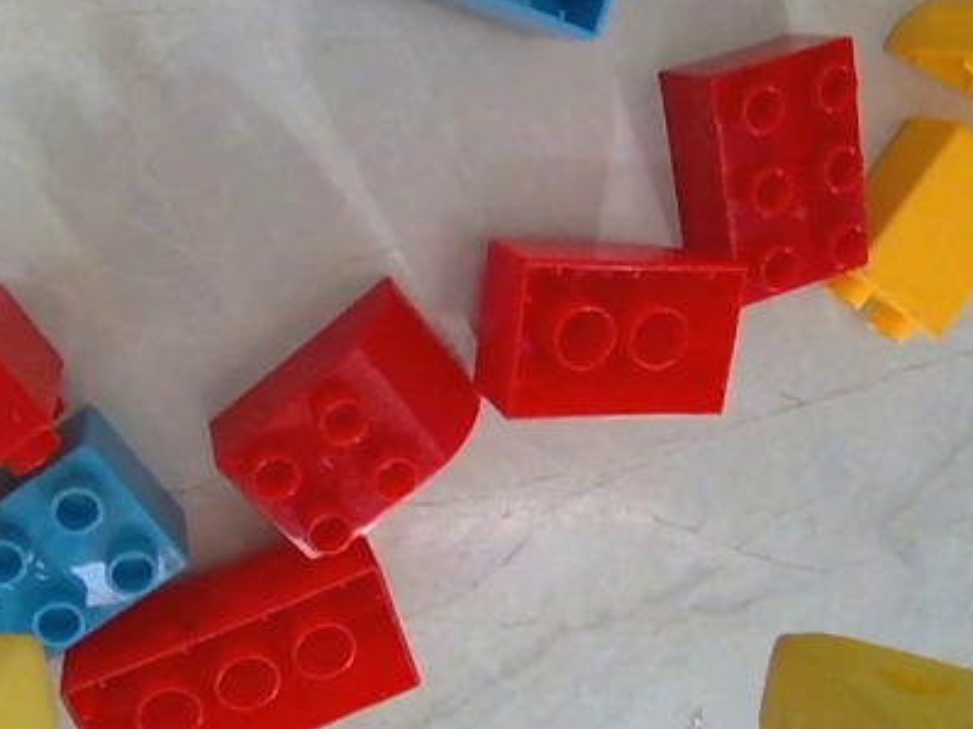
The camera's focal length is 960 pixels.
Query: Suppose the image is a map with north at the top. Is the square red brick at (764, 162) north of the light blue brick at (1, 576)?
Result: yes
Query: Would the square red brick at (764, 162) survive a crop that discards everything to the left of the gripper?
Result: yes
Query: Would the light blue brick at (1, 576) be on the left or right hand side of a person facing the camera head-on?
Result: right
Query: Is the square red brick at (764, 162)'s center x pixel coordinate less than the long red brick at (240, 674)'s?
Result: no
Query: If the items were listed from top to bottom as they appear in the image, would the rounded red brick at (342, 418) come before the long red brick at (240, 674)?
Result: yes
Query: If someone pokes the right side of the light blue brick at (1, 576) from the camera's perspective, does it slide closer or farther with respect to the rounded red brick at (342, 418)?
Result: farther
